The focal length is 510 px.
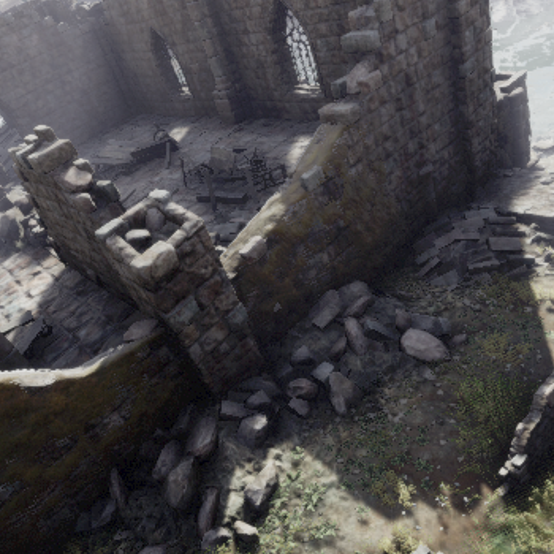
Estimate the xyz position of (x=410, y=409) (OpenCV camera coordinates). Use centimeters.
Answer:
(240, 238, 929)

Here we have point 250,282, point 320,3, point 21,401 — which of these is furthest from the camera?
point 320,3

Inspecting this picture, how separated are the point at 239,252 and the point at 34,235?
9661 millimetres

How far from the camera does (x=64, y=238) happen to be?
12682 mm

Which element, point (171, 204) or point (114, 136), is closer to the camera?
point (171, 204)

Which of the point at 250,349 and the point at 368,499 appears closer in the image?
the point at 368,499

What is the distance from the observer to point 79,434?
27.6 feet

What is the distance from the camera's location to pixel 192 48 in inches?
812

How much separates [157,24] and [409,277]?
1611 cm

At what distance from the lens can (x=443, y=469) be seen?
8155 millimetres

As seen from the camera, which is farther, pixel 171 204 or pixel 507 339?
pixel 507 339

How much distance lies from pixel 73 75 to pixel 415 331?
74.8 feet

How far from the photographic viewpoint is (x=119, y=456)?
9.09m

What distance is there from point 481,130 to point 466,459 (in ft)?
30.8

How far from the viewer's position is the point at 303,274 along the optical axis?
11145 millimetres

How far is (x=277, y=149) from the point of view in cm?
1691

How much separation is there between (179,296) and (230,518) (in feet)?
12.0

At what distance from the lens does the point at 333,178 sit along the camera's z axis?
11044mm

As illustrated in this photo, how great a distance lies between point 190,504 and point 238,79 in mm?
16046

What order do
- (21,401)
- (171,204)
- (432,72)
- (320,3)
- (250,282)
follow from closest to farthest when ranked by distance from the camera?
1. (21,401)
2. (171,204)
3. (250,282)
4. (432,72)
5. (320,3)

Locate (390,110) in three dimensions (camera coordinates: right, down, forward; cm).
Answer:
(260, -389, 1173)

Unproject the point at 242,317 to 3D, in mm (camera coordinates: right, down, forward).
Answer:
(-671, 757, 9685)

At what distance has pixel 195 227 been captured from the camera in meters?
8.46
